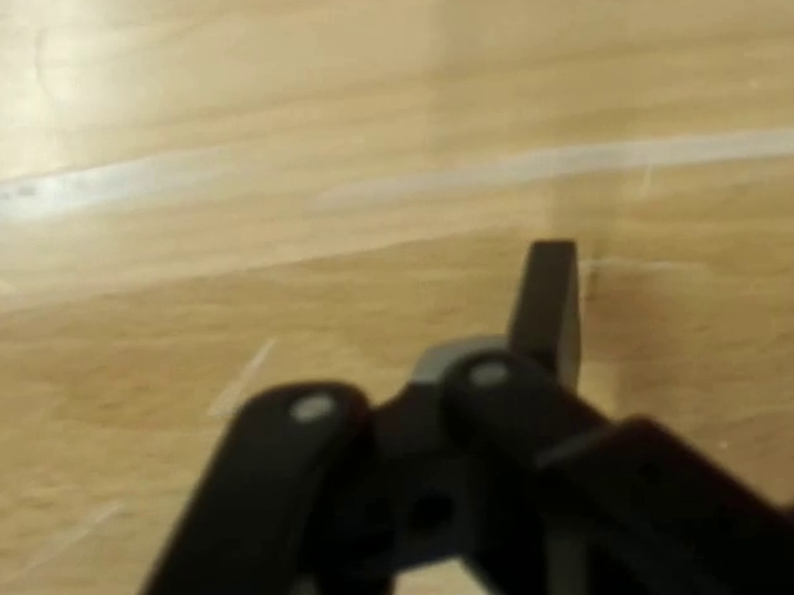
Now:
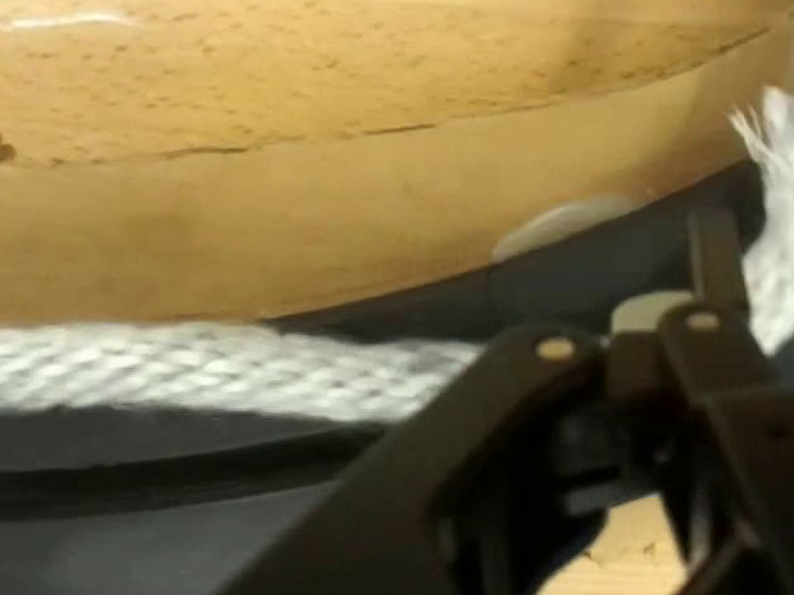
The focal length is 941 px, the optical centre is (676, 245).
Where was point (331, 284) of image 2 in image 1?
out of view
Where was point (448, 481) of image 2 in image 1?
on the gripper
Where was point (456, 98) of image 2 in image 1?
out of view
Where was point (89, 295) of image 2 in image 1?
out of view
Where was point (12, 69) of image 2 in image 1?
out of view
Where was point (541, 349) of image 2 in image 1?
on the gripper
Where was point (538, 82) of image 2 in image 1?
out of view
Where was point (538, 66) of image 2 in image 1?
out of view
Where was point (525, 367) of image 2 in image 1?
on the gripper
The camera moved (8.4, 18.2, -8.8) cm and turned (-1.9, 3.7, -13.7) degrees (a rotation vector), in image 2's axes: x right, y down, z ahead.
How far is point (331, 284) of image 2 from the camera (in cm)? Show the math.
Match in image 1: out of view, so can't triangulate
Depth ≈ 23.3 cm
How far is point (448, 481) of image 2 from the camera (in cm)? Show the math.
Match in image 1: it moves with the camera, so can't triangulate
Depth ≈ 9.4 cm
